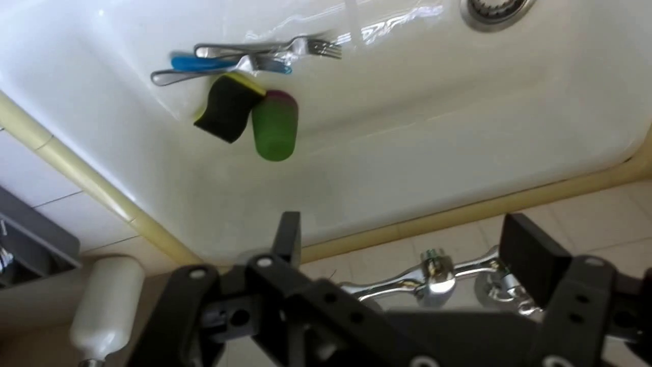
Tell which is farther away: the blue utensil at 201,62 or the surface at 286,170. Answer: The surface at 286,170.
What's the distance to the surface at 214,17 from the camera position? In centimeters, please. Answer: Roughly 50.8 cm.
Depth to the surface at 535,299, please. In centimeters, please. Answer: Roughly 13.4 cm.
